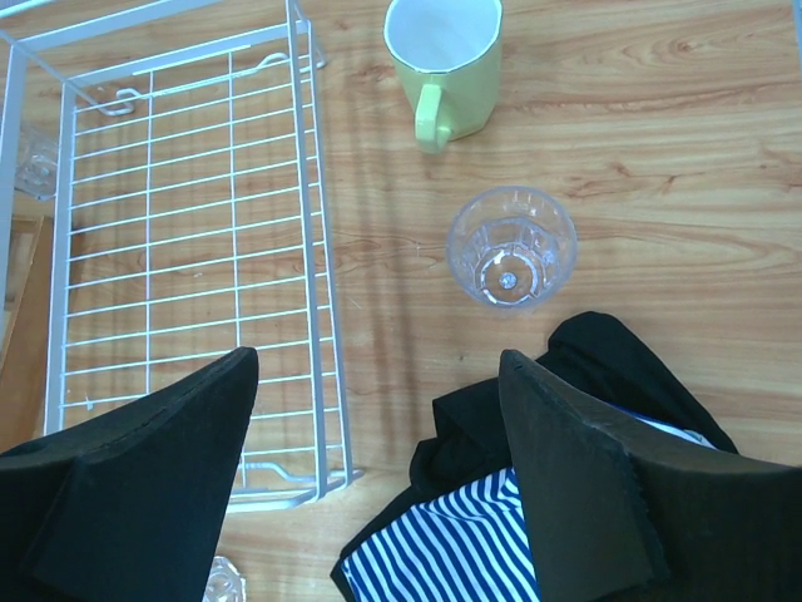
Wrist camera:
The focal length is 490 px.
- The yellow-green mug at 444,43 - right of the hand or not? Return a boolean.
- True
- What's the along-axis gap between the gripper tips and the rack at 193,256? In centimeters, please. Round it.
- 25cm
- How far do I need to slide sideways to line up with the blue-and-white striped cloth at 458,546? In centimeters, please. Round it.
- Right 5cm
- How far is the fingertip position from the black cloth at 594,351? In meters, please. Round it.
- 0.23m
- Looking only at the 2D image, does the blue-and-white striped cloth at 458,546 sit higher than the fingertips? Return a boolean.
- False
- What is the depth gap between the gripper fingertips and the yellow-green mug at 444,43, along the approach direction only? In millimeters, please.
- 317mm
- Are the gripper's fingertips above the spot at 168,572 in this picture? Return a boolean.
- True
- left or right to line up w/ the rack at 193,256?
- Left
